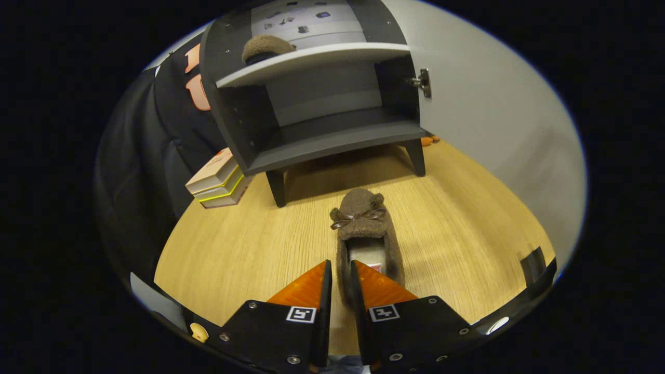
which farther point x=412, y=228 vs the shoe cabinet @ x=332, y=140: the shoe cabinet @ x=332, y=140
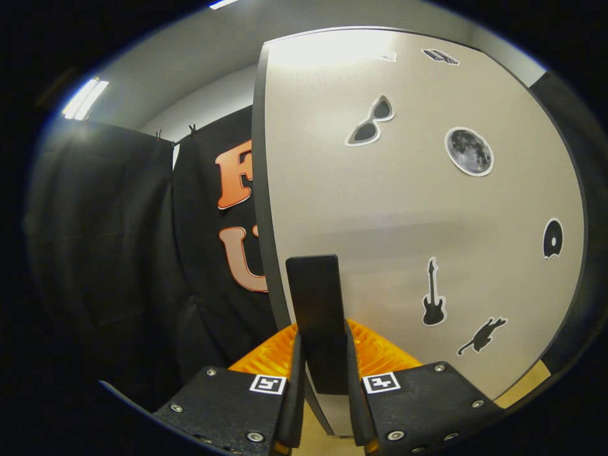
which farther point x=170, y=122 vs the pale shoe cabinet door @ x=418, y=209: point x=170, y=122
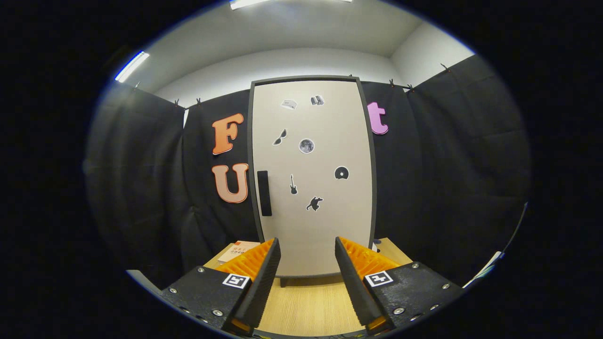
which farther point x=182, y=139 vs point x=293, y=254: point x=182, y=139
